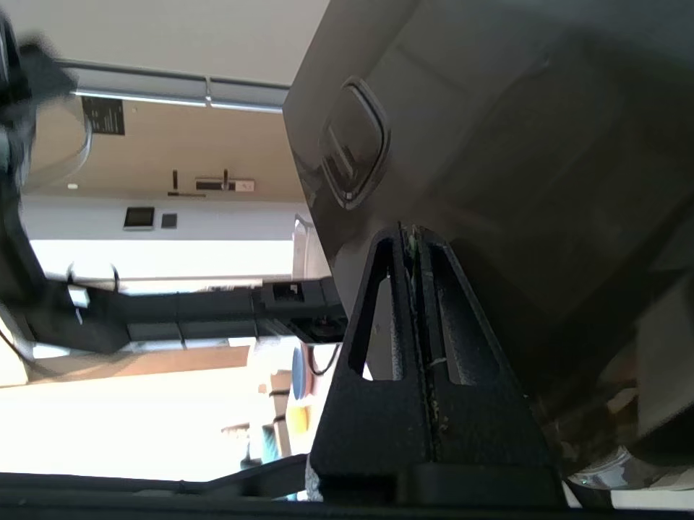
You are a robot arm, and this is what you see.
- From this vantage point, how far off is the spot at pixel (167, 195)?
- 119.1 inches
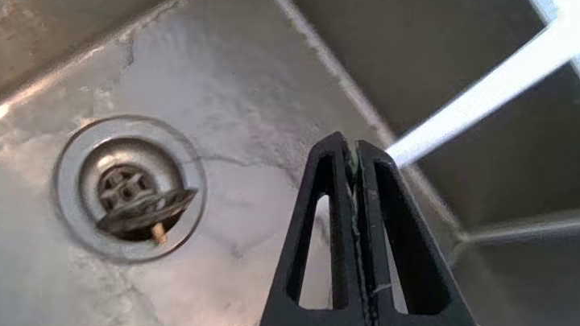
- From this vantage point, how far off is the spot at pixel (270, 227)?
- 18.6 inches
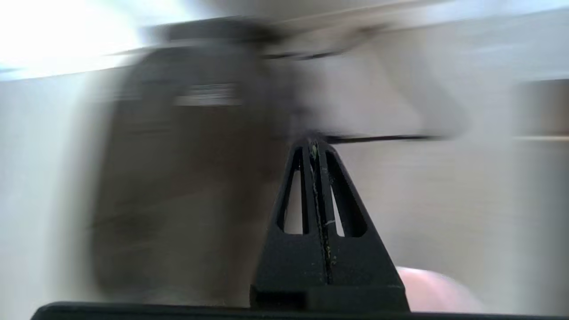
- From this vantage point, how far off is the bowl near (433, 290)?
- 13.8 inches
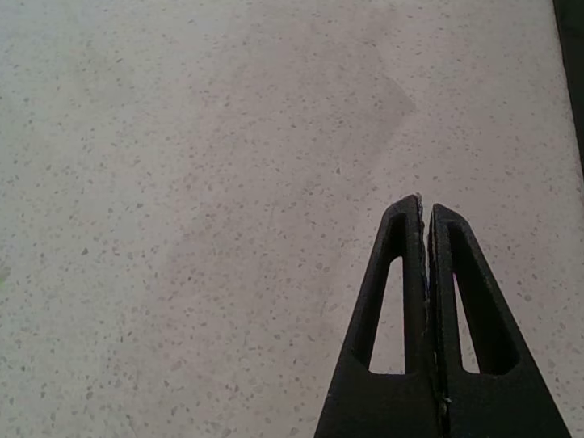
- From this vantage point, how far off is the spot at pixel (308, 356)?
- 11.3 inches
